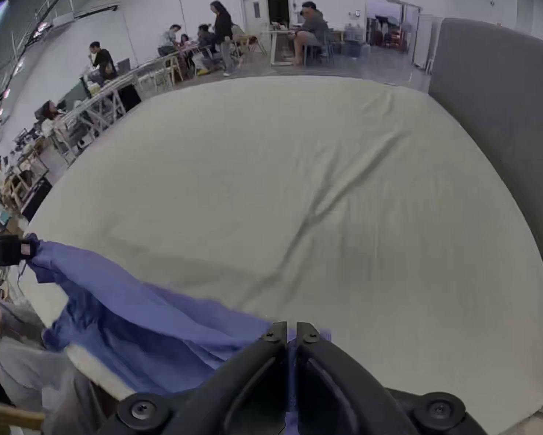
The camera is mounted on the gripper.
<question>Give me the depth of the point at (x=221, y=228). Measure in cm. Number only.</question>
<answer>38.1</answer>
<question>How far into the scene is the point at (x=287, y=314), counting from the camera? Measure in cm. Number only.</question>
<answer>26.9</answer>
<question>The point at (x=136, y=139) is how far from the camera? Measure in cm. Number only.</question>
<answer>75.8</answer>
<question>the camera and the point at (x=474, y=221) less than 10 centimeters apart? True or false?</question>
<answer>False</answer>
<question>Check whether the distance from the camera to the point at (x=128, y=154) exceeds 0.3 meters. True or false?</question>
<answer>True</answer>
